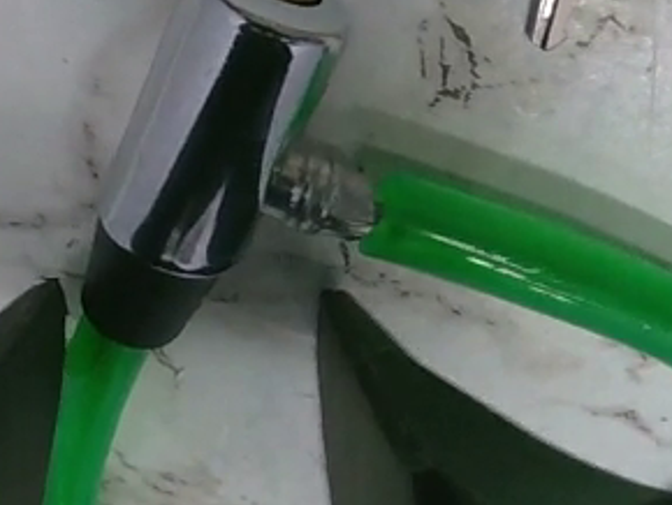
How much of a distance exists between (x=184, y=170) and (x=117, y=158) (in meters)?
0.013

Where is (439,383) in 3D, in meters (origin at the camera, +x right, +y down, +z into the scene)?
(0.011, 0.015, 0.106)

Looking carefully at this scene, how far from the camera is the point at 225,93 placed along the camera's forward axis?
11.2 centimetres

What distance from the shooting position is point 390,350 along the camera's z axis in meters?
0.117

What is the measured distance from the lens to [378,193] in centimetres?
13.1

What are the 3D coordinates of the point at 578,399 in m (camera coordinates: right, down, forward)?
(0.041, 0.025, 0.164)

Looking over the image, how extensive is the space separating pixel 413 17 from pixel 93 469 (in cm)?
9.2

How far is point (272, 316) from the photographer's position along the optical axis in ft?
0.507

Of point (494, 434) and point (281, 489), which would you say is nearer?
point (494, 434)

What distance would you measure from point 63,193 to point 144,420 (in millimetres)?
50

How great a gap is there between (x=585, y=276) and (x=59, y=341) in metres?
0.076

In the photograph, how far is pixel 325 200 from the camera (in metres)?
0.126

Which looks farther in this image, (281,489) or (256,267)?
(281,489)

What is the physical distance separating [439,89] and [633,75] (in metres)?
0.027

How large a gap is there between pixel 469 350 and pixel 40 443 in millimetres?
80

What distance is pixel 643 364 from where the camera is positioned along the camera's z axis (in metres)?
0.160

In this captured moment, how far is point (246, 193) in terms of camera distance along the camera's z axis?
12.2 centimetres

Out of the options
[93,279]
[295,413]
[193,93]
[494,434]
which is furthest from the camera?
[295,413]

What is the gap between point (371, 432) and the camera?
0.297 ft

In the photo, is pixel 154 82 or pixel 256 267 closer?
pixel 154 82

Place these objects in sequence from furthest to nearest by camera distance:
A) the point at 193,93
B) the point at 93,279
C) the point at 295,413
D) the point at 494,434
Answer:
1. the point at 295,413
2. the point at 93,279
3. the point at 193,93
4. the point at 494,434

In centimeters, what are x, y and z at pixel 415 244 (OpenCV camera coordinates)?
(1.1, -0.1, 13.3)

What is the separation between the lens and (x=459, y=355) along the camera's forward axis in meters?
0.159
